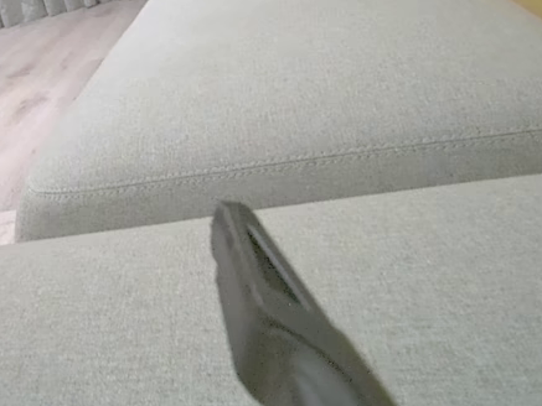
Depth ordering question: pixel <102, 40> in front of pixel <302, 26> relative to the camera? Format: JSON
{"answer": false}
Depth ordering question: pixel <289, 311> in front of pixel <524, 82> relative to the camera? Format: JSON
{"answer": true}
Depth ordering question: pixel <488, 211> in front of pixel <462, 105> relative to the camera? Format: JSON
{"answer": true}
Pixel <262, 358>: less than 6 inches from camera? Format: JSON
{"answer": true}
